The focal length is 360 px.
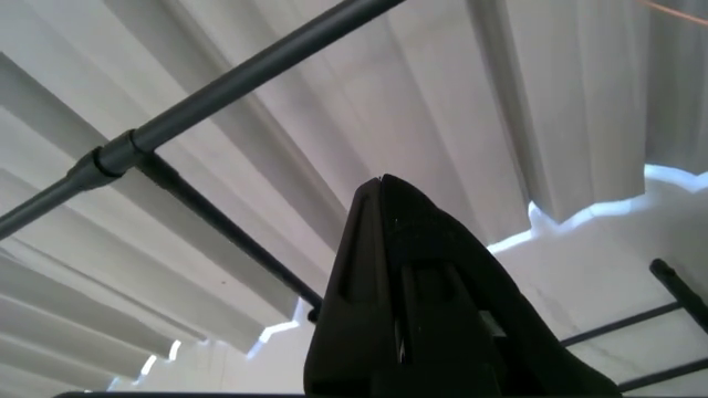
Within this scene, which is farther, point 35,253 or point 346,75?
point 35,253

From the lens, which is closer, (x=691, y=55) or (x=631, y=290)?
(x=691, y=55)

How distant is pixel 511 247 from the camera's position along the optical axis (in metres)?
1.272

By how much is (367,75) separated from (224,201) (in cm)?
52.7

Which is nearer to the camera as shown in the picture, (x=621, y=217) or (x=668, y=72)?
(x=668, y=72)

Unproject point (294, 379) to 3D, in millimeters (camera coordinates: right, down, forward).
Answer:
(-214, 679, 1366)

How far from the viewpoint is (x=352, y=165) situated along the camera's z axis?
0.958 metres

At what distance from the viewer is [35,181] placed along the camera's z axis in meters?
0.853

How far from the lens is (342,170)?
967 mm

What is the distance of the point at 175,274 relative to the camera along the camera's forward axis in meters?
1.165

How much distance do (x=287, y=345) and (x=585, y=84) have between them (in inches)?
53.30

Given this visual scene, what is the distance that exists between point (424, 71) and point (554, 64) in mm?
305

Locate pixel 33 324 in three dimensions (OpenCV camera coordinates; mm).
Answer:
(-1229, 473, 1375)

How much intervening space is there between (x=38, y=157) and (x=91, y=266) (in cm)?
39.8

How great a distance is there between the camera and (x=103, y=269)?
108.2cm

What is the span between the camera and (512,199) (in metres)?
1.091

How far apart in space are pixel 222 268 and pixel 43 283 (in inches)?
27.58

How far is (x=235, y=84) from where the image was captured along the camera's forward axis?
0.277 m

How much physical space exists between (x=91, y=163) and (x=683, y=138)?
4.552 feet

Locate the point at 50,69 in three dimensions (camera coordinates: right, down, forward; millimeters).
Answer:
(-603, -269, 710)

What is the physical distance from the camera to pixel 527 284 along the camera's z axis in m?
1.178
